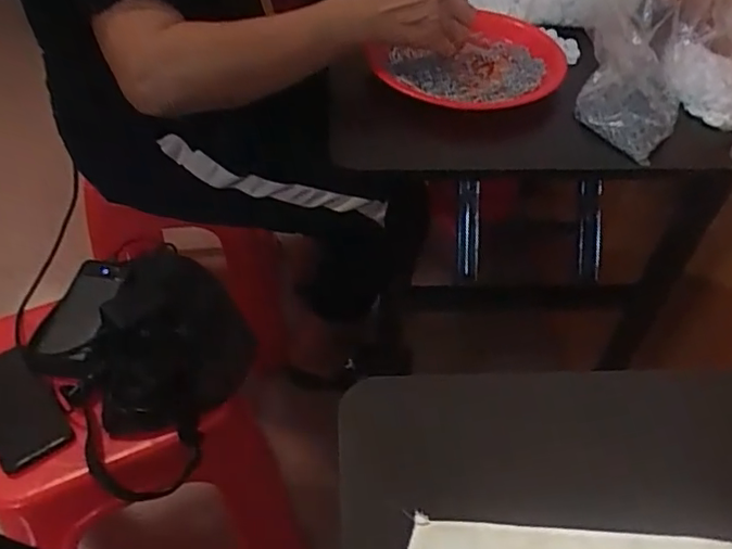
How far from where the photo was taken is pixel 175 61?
0.703 metres

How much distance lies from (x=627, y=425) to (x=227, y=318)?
515 millimetres

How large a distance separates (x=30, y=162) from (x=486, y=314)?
0.731 m

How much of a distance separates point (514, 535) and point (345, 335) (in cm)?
93.8

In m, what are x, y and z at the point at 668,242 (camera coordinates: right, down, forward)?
(0.407, -0.043, 0.849)

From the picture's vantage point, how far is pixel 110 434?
0.750 meters

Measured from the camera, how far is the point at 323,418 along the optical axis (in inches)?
54.92

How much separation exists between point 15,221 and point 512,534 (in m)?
0.903

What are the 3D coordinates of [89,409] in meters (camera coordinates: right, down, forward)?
(-0.333, 0.163, 0.761)

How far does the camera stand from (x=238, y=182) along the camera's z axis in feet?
3.180

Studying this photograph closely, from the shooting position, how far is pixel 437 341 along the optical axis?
91.0 cm

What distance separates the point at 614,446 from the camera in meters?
0.506

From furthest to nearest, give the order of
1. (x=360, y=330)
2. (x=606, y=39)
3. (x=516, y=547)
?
(x=360, y=330)
(x=606, y=39)
(x=516, y=547)

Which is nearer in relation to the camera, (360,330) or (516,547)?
(516,547)

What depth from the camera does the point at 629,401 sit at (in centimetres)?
48.7

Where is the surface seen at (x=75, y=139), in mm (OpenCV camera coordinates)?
(-460, -214, 1001)

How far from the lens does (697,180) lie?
87.1 cm

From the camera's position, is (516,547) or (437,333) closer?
(516,547)

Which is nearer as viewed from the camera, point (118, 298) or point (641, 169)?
point (641, 169)

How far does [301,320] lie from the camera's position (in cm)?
134.3

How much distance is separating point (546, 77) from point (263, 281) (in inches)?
29.32

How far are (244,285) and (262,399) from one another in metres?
0.275

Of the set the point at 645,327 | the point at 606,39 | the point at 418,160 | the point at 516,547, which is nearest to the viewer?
the point at 516,547
